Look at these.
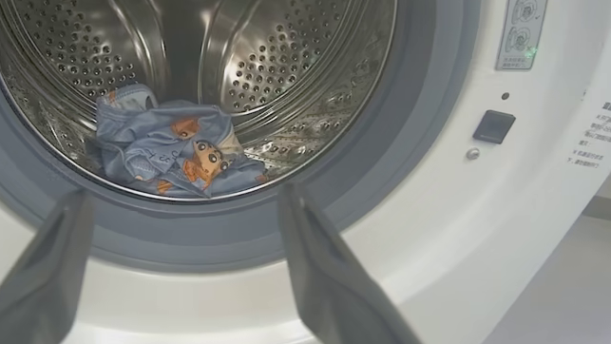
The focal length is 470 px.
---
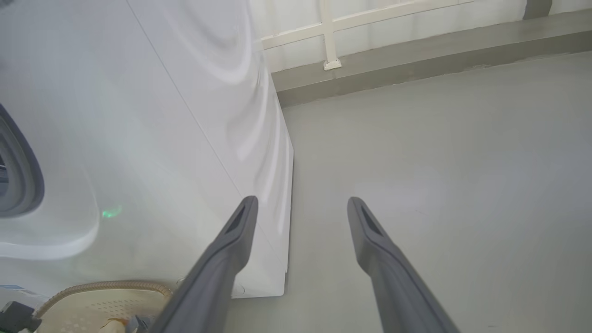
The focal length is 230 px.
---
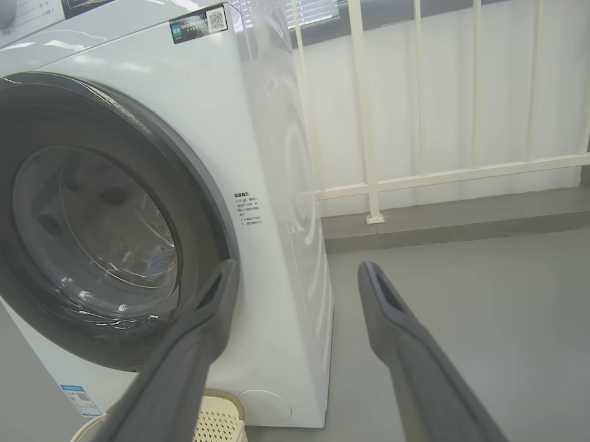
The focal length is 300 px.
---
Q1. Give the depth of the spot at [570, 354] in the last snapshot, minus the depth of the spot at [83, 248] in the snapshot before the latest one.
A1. 32.4 cm

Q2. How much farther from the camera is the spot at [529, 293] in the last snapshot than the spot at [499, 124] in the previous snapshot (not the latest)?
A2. 22.2 cm

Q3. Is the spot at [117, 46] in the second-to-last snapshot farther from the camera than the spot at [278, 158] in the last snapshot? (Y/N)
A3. N

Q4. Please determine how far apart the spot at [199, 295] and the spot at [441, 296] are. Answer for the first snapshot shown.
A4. approx. 19.1 cm

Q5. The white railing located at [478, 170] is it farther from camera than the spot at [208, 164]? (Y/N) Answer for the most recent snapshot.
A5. Y

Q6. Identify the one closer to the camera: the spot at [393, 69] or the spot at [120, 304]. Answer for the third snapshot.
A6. the spot at [120, 304]

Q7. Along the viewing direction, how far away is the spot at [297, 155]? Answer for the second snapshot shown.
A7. approx. 74.7 cm

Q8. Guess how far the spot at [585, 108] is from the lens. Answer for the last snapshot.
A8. approx. 113.6 cm

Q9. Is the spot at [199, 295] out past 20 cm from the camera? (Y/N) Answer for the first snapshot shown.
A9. Y

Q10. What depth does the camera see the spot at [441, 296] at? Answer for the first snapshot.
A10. approx. 39.9 cm

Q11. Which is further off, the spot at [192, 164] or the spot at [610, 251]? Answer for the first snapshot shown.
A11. the spot at [610, 251]

